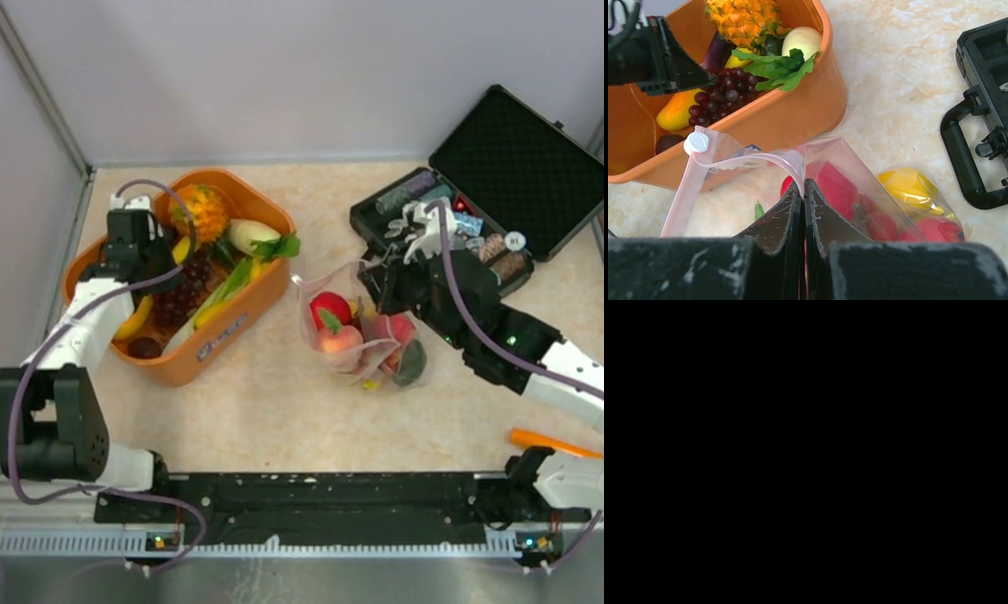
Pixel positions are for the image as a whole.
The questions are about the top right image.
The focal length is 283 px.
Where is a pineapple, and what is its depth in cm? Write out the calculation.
Position in the image: (744, 14)
Endpoints: (711, 21), (781, 21)
Size in pixels = 781 - 711 = 70 px
True size ≈ 9.9 cm
Distance from the camera = focal length × true size / size in pixels = 283 × 9.9 / 70 = 40.0 cm
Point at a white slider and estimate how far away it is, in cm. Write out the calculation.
Position in the image: (696, 143)
Endpoints: (686, 140), (708, 144)
Size in pixels = √((708 - 686)² + (144 - 140)²) = 22 px
True size ≈ 1.4 cm
Distance from the camera = focal length × true size / size in pixels = 283 × 1.4 / 22 = 18.0 cm
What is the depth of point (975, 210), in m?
0.346
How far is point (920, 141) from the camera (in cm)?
40.5
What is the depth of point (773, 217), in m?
0.093
